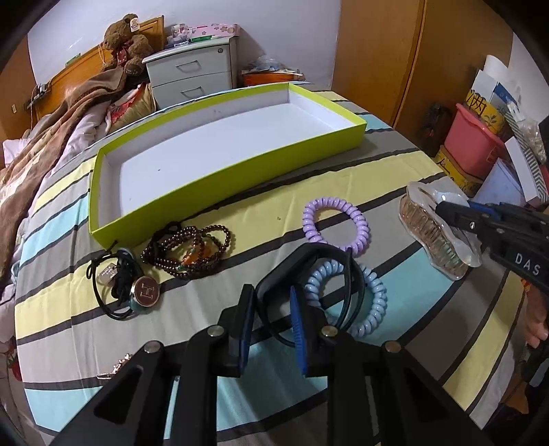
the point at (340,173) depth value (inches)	7.3
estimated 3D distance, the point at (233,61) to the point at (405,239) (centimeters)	107.2
